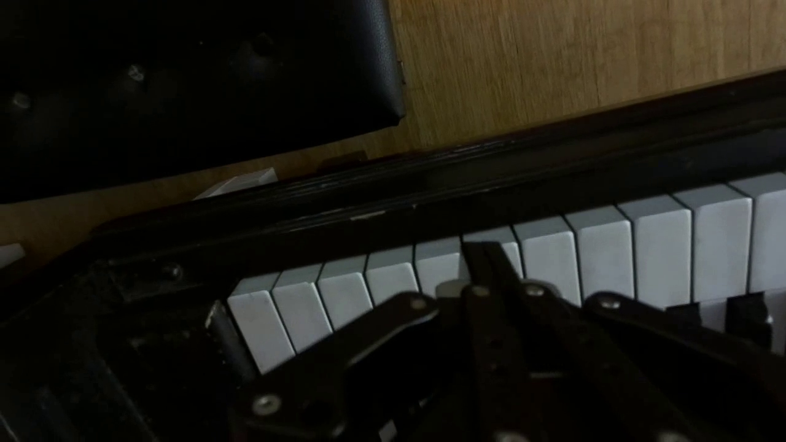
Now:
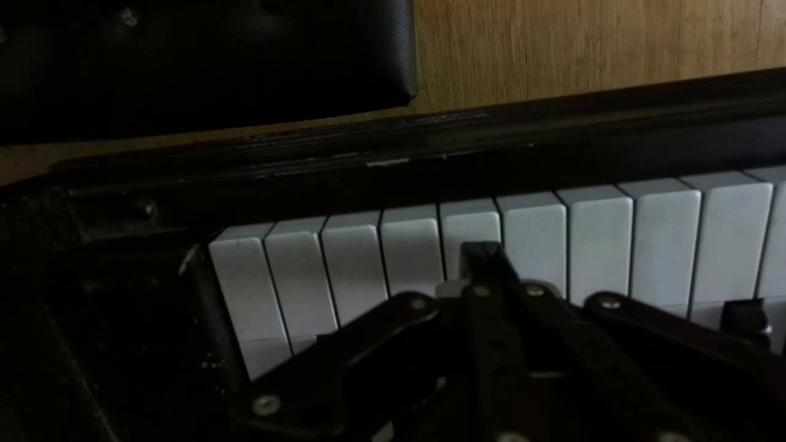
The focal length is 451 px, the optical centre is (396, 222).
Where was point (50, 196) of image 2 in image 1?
[94, 269]
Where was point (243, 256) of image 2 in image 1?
[256, 306]
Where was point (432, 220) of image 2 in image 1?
[408, 264]
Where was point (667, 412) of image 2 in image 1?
on the gripper
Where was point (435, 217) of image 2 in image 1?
[410, 260]
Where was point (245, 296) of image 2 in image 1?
[262, 337]
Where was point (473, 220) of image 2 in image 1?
[441, 261]
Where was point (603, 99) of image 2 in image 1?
[555, 132]
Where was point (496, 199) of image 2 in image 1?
[463, 237]
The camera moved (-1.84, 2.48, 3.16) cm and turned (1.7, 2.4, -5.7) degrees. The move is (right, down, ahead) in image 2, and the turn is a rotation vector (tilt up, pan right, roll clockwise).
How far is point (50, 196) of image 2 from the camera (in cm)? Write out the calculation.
In image 1: (94, 269)
Lens distortion: small
With the camera's turn undone = (94, 269) rotated by (-1.7, -2.4, 5.7) degrees = (61, 252)
Shift in y = 252 - 196 = 56 px
Pixels from centre = 252 - 222 = 30 px
Depth = (focal length * move down - pixels from centre * move ahead) / shift = (451 * 2.48 - 30 * 3.16) / 56 = (1118.48 - 94.8) / 56 = 1023.68 / 56 = 18.3 cm
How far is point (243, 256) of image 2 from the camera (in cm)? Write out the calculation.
In image 1: (256, 306)
Lens distortion: small
With the camera's turn undone = (256, 306) rotated by (-1.7, -2.4, 5.7) degrees = (226, 306)
Shift in y = 306 - 256 = 50 px
Pixels from centre = 306 - 222 = 84 px
Depth = (focal length * move down - pixels from centre * move ahead) / shift = (451 * 2.48 - 84 * 3.16) / 50 = (1118.48 - 265.44) / 50 = 853.04 / 50 = 17.1 cm
